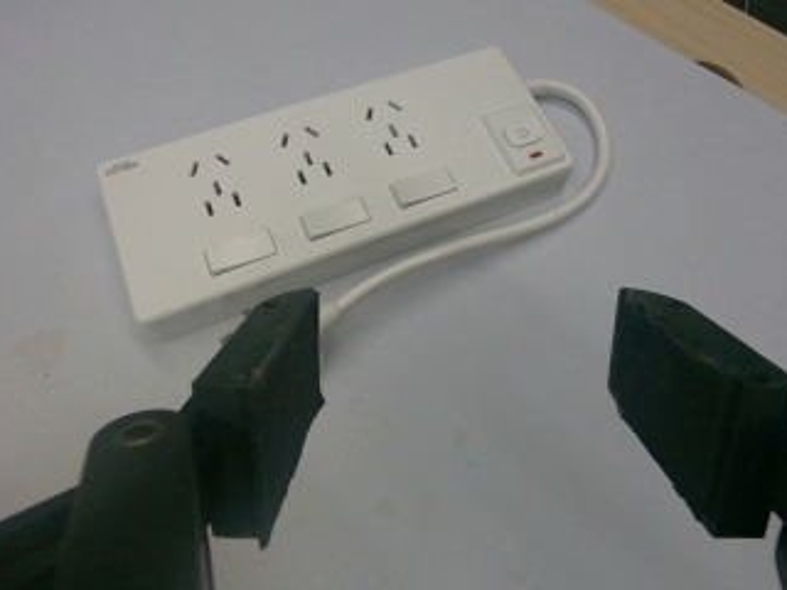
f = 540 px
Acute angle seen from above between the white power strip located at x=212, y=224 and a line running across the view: 23 degrees
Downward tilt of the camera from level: 68 degrees
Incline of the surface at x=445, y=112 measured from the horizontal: 1 degree
